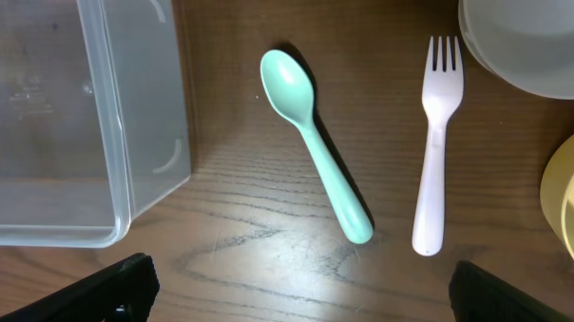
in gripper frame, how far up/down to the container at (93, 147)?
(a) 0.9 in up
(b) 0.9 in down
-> (b) 0.9 in down
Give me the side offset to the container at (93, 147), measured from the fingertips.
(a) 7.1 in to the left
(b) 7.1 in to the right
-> (a) 7.1 in to the left
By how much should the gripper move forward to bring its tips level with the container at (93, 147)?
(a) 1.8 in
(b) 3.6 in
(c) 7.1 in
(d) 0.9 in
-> (c) 7.1 in
